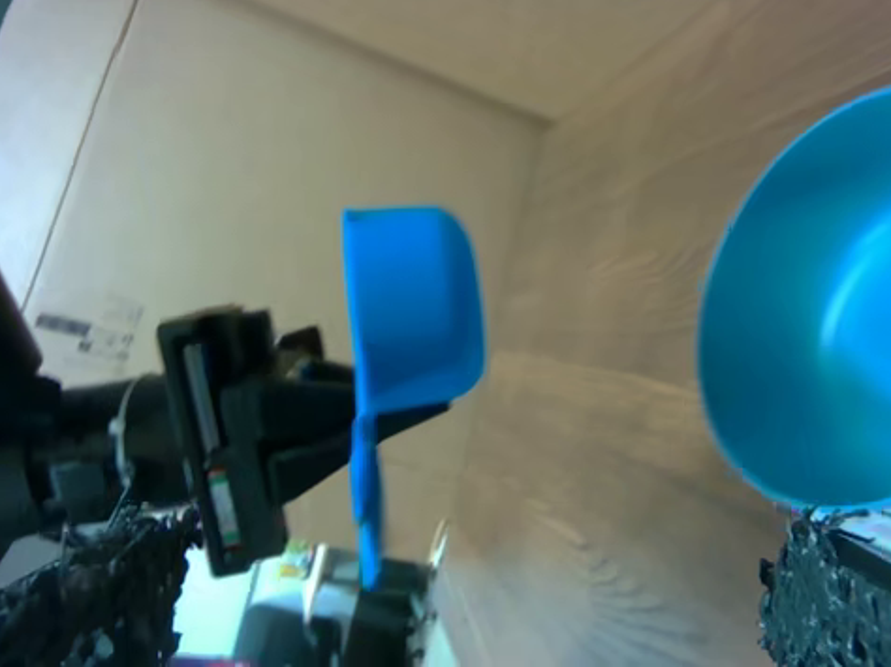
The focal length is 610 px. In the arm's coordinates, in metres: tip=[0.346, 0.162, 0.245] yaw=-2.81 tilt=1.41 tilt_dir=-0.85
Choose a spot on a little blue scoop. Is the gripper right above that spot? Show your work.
Little blue scoop: pixel (412, 299)
Where the gripper would land: right of the image
Offset right in the image ≈ -0.073 m
Offset up in the image ≈ 0.120 m
Image right, in the arm's axes = (cos(yaw), sin(yaw)) = (cos(-2.81), sin(-2.81)) = (-0.946, -0.326)
Image up, in the arm's axes = (-sin(yaw), cos(yaw)) = (0.326, -0.946)
Move = offset right × image right + offset up × image up = -0.073 × (-0.946, -0.326) + 0.120 × (0.326, -0.946) = (0.108, -0.090) m
Goal = tip + move = (0.346, 0.162) + (0.108, -0.090) = (0.454, 0.072) m
Length of the move = √(0.108² + (-0.090)²) = 0.141 m
Lined up (within 0.02 m)? 0.141 ≥ 0.02, so no
